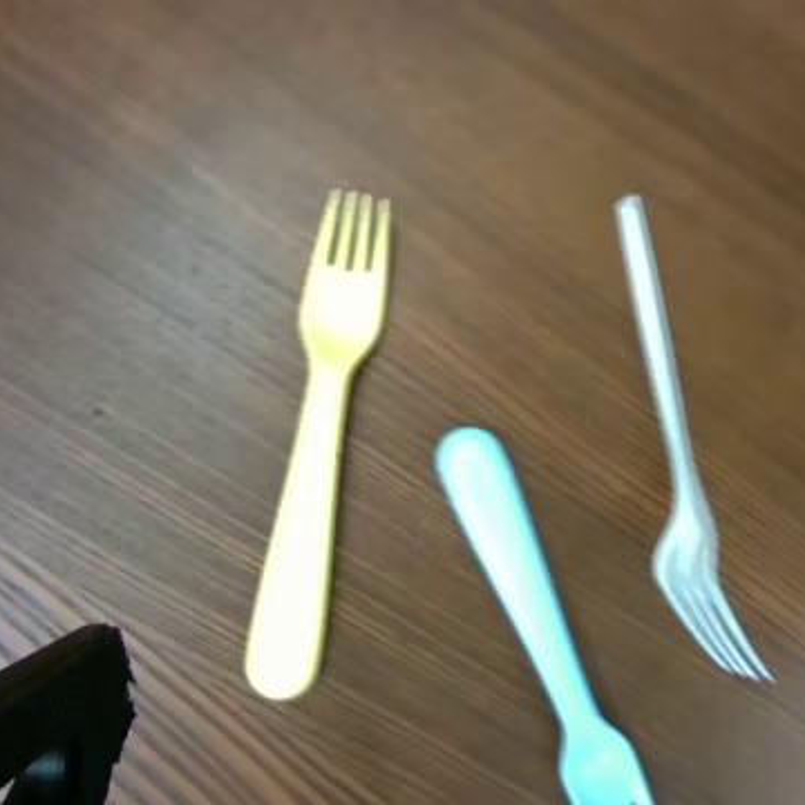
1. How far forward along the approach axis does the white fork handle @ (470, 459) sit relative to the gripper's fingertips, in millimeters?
136 mm
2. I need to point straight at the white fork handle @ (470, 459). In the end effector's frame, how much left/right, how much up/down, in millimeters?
left by 3 mm, down by 49 mm
